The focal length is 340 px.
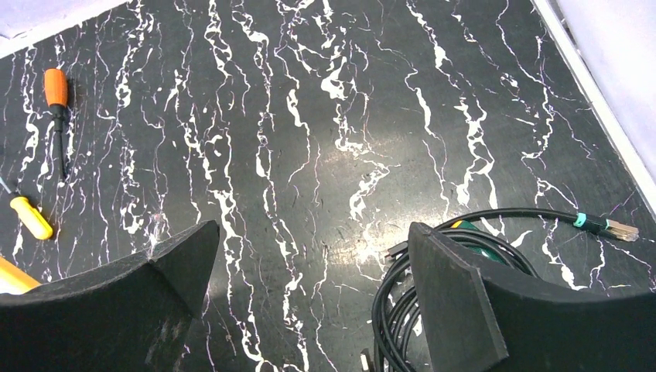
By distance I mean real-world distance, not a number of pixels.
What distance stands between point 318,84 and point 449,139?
0.551 feet

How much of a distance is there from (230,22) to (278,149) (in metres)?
0.219

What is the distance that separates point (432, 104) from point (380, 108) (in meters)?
0.056

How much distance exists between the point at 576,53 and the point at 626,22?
4.2 cm

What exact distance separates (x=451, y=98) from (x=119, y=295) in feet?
1.174

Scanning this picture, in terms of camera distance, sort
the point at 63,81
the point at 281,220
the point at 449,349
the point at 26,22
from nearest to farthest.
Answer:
1. the point at 449,349
2. the point at 281,220
3. the point at 63,81
4. the point at 26,22

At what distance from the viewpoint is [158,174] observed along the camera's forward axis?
17.02 inches

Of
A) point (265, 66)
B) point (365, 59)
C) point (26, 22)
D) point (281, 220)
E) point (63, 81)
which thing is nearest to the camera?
point (281, 220)

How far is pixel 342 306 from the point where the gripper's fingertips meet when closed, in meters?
0.209

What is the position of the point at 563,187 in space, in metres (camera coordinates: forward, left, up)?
(0.310, -0.220, 0.002)

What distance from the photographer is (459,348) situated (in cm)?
9.4

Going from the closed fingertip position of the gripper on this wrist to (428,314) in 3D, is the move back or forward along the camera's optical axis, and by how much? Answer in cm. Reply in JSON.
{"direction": "back", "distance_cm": 2.9}

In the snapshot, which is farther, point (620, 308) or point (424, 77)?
point (424, 77)

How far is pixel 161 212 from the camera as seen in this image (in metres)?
0.416

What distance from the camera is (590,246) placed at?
0.960ft

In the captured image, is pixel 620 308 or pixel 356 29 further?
pixel 356 29

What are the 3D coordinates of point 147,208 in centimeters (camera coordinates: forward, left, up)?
(42.3, 23.0, -2.4)

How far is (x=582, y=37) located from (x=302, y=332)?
415 mm

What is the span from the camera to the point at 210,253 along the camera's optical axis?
0.139m

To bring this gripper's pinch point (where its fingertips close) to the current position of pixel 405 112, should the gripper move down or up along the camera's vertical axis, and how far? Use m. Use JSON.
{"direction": "up", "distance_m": 0.102}

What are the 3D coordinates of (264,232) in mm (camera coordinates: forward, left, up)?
(374, 72, -48)

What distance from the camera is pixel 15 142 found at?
1.700ft

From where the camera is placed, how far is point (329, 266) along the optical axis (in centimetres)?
34.5

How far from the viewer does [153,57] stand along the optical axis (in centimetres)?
49.2

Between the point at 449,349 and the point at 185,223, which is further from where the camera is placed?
the point at 185,223

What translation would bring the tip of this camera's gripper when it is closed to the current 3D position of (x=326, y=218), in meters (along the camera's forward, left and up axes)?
(0.211, -0.006, -0.013)

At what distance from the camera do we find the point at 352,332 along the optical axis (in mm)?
323
